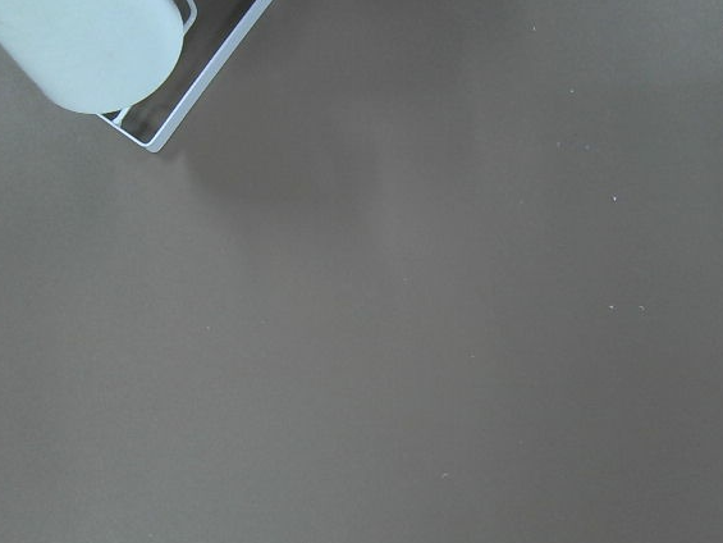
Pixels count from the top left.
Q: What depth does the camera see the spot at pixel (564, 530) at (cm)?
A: The camera is 34.4cm from the spot at pixel (564, 530).
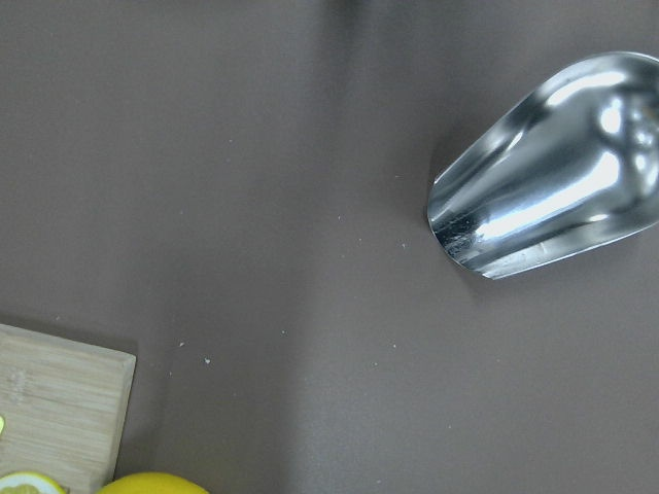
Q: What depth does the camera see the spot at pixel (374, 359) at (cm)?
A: The camera is 29.7cm from the spot at pixel (374, 359).
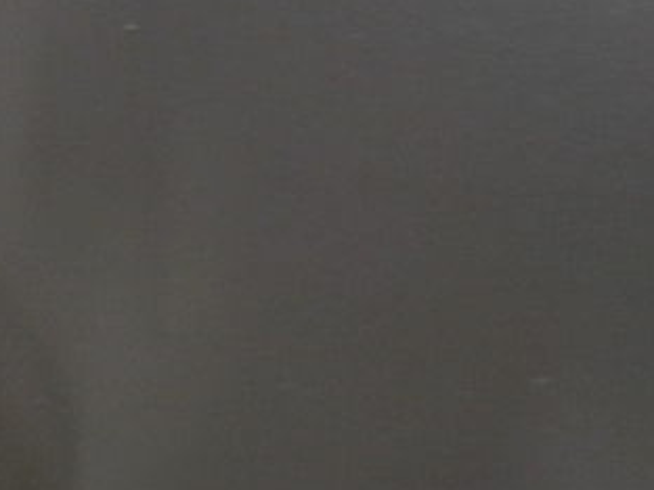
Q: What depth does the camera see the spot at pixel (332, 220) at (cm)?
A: The camera is 29.8cm from the spot at pixel (332, 220).
